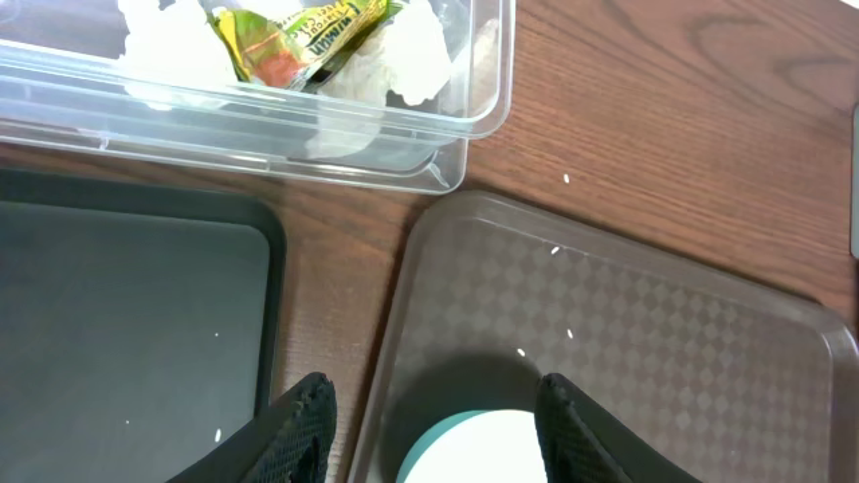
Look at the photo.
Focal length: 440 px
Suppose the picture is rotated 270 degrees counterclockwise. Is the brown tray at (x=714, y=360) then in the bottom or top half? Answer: bottom
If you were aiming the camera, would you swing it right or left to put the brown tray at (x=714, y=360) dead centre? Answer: right
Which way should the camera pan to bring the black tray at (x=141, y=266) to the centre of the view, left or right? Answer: left
